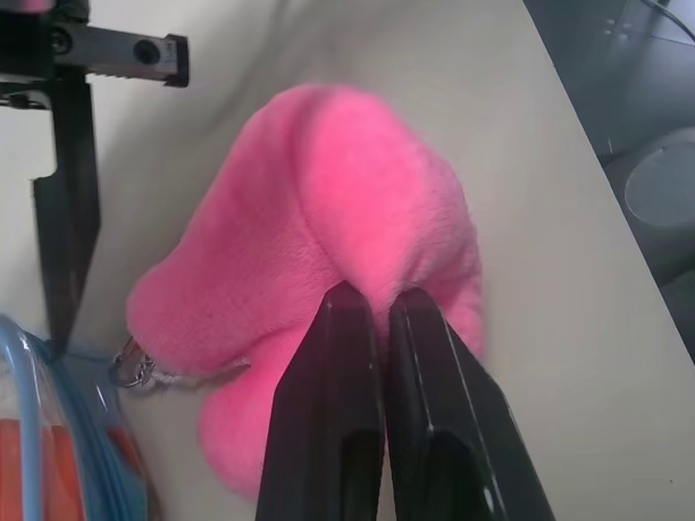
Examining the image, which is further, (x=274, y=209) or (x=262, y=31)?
(x=262, y=31)

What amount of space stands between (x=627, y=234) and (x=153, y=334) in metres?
0.178

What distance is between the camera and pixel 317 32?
252mm

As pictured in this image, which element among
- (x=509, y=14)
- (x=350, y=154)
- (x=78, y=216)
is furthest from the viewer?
(x=509, y=14)

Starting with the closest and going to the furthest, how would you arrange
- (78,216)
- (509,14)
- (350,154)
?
(350,154) < (78,216) < (509,14)

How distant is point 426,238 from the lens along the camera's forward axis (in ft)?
0.287

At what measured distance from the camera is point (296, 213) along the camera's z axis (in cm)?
10.9

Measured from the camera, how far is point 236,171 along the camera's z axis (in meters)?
0.121

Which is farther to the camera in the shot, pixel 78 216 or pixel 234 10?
pixel 234 10

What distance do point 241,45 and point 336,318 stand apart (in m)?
0.236

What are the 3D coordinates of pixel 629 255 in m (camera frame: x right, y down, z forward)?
(0.109, -0.002, 0.172)

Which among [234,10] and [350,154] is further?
[234,10]

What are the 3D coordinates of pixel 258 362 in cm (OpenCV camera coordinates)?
(-2.4, 2.7, 11.9)

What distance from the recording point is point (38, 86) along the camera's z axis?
4.99 inches

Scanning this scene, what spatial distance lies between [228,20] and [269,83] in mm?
65

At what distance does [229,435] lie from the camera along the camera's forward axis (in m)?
0.116

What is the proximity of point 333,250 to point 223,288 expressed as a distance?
0.126 ft

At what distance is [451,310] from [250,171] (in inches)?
2.42

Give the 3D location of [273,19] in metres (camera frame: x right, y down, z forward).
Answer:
(-0.044, -0.142, 0.262)

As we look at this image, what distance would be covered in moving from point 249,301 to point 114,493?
3.51 inches

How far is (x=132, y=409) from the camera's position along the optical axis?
176mm

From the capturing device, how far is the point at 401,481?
68mm

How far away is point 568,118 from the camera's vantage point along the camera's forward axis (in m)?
0.201
